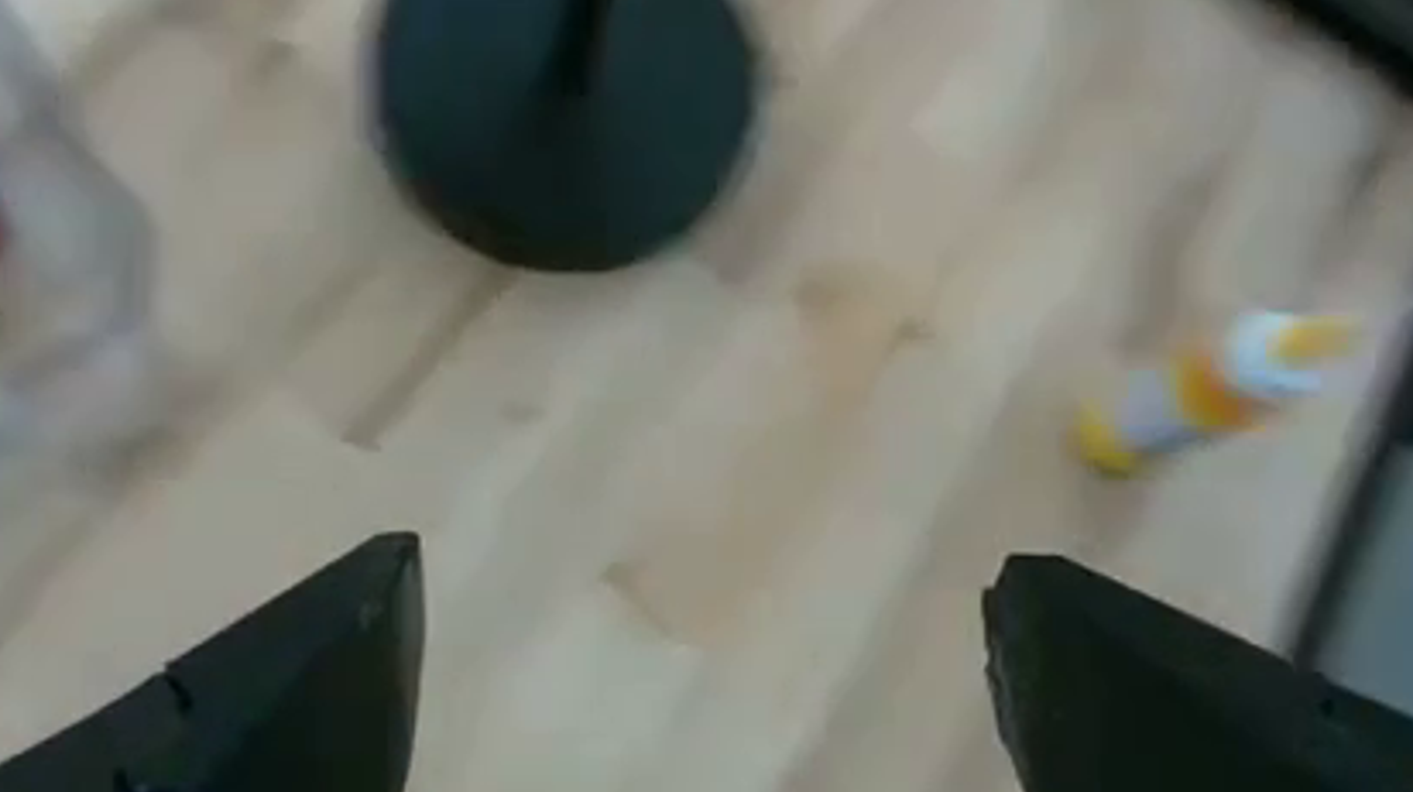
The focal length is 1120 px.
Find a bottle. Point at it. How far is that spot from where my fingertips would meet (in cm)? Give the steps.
Where the fingertips would meet: at (719, 588), depth ≈ 11.0 cm
Bottle: at (1198, 399), depth ≈ 37.4 cm
Forward = object depth - fingertip depth = 37.4 - 11.0 = 26.4 cm
Right of the fingertips ≈ 18.7 cm
Down from the fingertips ≈ -1.7 cm
Straight-line distance = √(forward² + right² + down²) = √(26.4² + 18.7² + (-1.7)²) = 32.4 cm
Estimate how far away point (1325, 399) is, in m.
0.462
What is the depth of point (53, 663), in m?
0.344
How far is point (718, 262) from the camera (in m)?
0.431
